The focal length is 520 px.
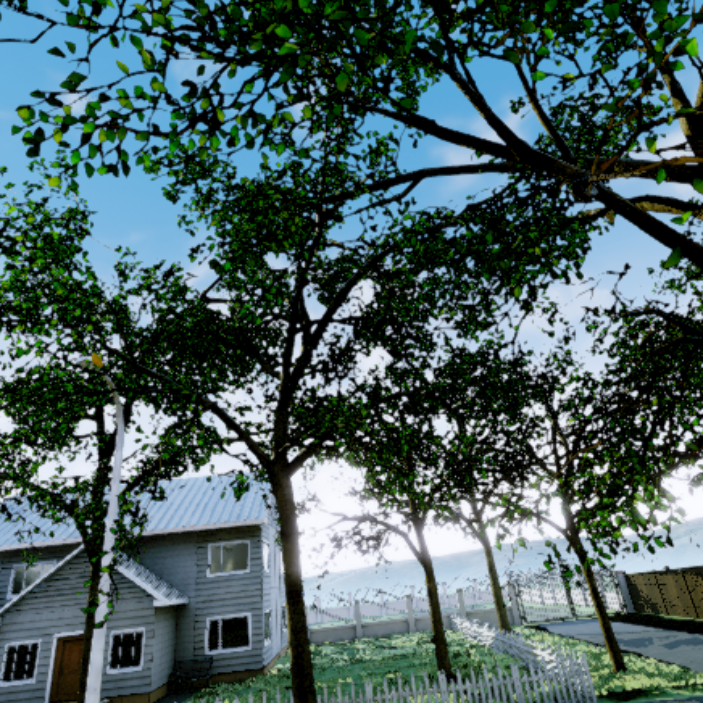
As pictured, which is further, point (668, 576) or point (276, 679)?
point (668, 576)

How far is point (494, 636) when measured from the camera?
80.4 feet

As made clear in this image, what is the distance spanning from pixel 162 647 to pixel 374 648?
1202cm

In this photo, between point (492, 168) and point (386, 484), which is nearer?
point (492, 168)

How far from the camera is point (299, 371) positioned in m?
14.8

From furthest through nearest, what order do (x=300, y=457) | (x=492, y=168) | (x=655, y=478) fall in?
(x=300, y=457) > (x=492, y=168) > (x=655, y=478)

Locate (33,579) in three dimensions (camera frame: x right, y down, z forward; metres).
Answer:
(-14.70, 10.33, 24.81)

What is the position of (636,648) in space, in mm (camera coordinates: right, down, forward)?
(11756, 12115, 22696)

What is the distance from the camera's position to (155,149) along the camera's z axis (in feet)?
10.9

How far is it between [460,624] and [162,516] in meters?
18.4

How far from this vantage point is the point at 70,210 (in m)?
13.6

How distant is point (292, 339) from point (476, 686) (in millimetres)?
10565

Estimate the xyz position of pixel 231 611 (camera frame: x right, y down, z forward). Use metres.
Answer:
(-5.41, 11.49, 24.34)

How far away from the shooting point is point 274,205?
335 inches

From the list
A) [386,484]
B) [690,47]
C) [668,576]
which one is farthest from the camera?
[668,576]

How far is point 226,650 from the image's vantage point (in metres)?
23.8

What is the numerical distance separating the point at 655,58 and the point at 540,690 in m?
18.3

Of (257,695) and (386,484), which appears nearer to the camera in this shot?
(386,484)

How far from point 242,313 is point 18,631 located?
2293 cm

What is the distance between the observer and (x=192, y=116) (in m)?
3.58

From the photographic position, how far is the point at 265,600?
25.4 metres

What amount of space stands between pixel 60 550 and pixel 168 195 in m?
22.5

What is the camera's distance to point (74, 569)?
2216 centimetres
